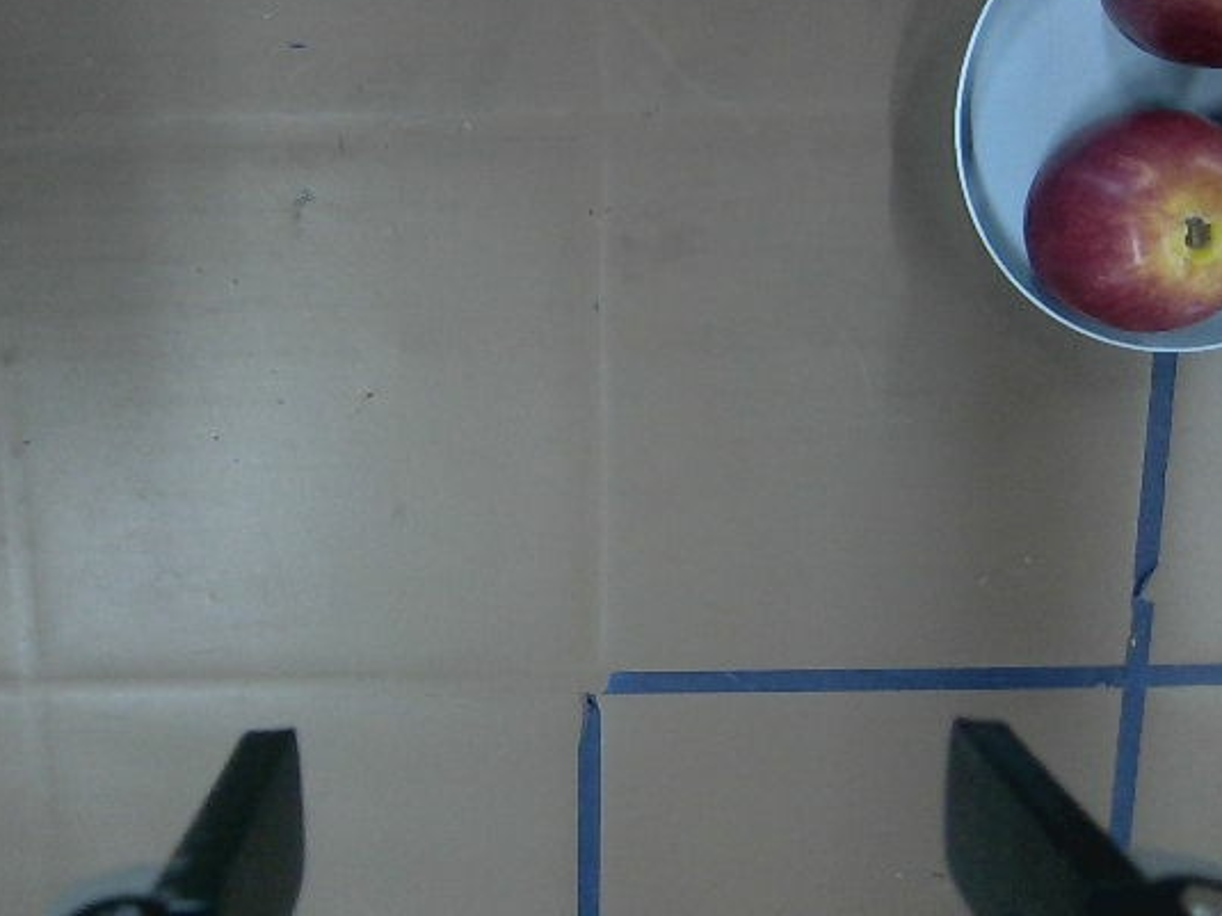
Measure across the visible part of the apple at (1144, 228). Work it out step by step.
Physical size: about 7.8 cm
Edge pixels: (1144, 110), (1144, 332)
Apparent size = 332 - 110 = 222 px
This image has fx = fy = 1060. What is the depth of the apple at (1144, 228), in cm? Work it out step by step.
Depth = focal length * physical size / apparent size = 1060 * 7.8 / 222 = 37.2 cm
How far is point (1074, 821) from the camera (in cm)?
11.7
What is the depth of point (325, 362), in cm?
43.5
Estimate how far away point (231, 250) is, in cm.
42.8
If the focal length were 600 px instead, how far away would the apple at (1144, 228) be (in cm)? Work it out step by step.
Depth = focal length * physical size / apparent size = 600 * 7.8 / 222 = 21.1 cm
